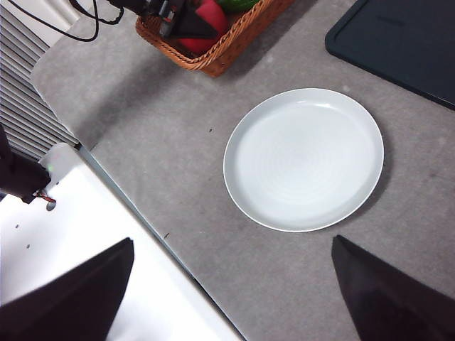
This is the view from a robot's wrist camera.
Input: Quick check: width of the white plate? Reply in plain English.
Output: The real-world width of the white plate is close to 0.185 m.
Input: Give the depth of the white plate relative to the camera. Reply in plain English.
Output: The distance from the camera to the white plate is 0.390 m.
